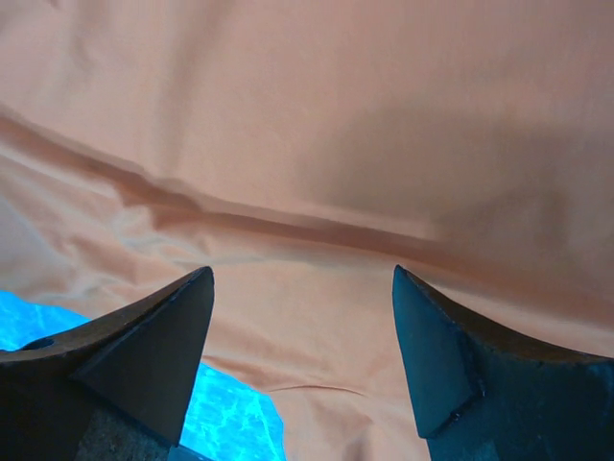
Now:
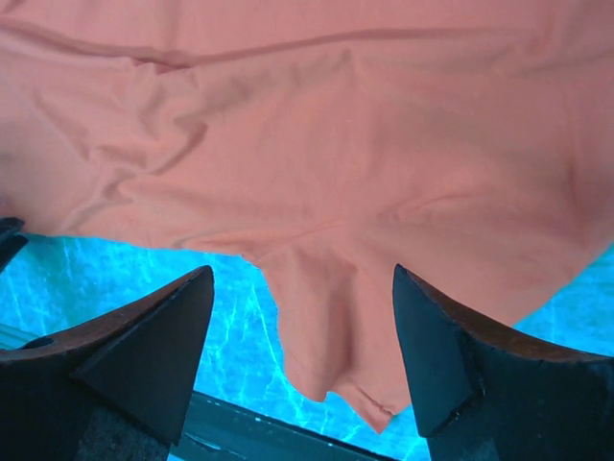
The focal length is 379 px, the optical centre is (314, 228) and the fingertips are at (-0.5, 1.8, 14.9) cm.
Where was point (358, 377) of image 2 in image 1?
out of view
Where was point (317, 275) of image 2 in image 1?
[333, 427]
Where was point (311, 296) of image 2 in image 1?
[326, 446]
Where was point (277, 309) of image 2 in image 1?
[282, 422]
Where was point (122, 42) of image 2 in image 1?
[112, 151]
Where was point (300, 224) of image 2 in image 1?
[319, 375]
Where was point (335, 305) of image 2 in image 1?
[349, 453]
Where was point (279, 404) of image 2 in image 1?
out of view
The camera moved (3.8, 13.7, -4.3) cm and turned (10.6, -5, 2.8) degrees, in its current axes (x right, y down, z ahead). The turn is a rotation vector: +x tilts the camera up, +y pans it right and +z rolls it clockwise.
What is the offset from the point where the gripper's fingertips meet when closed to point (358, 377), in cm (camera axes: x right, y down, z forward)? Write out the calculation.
Match in image 1: out of view, so can't triangulate
Depth ≈ 28.8 cm
Right of the camera = (x - centre x) · depth / focal length = (358 - 314) · 28.8 / 379 = 3.3 cm
Down from the camera = (y - centre y) · depth / focal length = (377 - 228) · 28.8 / 379 = 11.3 cm
Offset = (right, down, depth) - fingertips = (3.3, 11.3, 28.8) - (-0.5, 1.8, 14.9) = (3.8, 9.5, 13.9) cm
Is that point where the fingertips would close? no
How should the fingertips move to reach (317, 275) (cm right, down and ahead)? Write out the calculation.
Match in image 1: (333, 427)
Lens distortion: small
With the camera's turn undone = (333, 427) rotated by (-10.6, 5, -2.8) degrees = (384, 528)
Parallax in y = 528 - 275 = 253 px
Pixels from centre = 528 - 228 = 300 px
Depth = (focal length · move down - pixels from centre · move ahead) / parallax = (379 · 13.7 - 300 · (-4.3)) / 253 = (5192.3 - (-1290)) / 253 = 6482.3 / 253 = 25.6 cm
Right of the camera = (x - centre x) · depth / focal length = (317 - 314) · 25.6 / 379 = 0.2 cm
Down from the camera = (y - centre y) · depth / focal length = (275 - 228) · 25.6 / 379 = 3.2 cm
Offset = (right, down, depth) - fingertips = (0.2, 3.2, 25.6) - (-0.5, 1.8, 14.9) = (0.7, 1.4, 10.7) cm
Is that point where the fingertips would close? no
